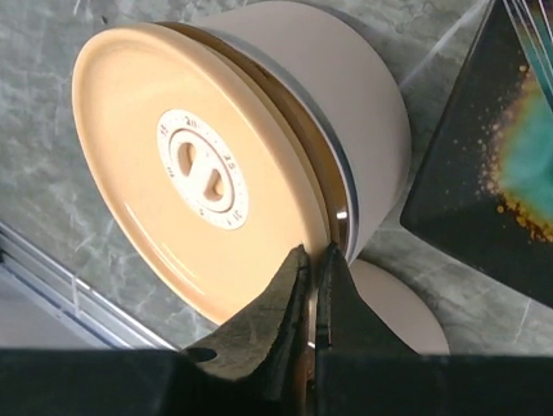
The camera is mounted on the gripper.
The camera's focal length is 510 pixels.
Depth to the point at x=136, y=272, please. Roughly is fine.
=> 0.41 m
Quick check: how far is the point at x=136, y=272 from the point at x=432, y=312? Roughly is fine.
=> 0.24 m
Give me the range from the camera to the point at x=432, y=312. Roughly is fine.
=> 0.25 m
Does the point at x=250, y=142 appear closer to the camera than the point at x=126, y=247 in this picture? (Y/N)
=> Y
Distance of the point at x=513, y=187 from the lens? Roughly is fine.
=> 0.18 m
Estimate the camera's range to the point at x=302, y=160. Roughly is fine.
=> 0.13 m
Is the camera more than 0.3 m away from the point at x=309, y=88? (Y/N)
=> N
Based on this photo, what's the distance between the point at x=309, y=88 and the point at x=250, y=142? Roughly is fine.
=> 0.03 m
